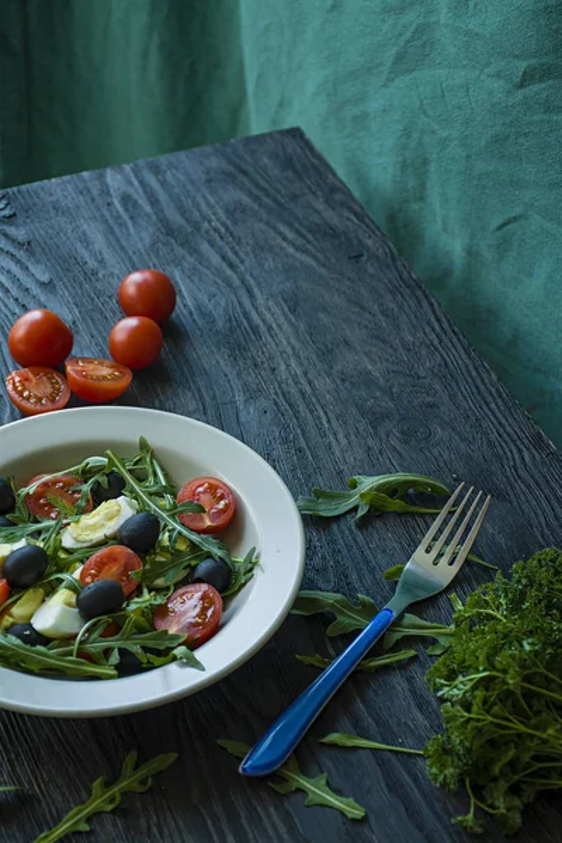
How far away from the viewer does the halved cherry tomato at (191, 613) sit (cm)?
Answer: 72cm
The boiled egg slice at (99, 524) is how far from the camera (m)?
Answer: 0.76m
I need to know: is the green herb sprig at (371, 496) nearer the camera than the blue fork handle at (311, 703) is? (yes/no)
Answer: no
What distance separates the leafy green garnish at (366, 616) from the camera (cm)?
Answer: 75cm
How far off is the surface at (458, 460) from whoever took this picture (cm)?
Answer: 86cm
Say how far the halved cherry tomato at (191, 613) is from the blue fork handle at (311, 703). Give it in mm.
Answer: 72mm
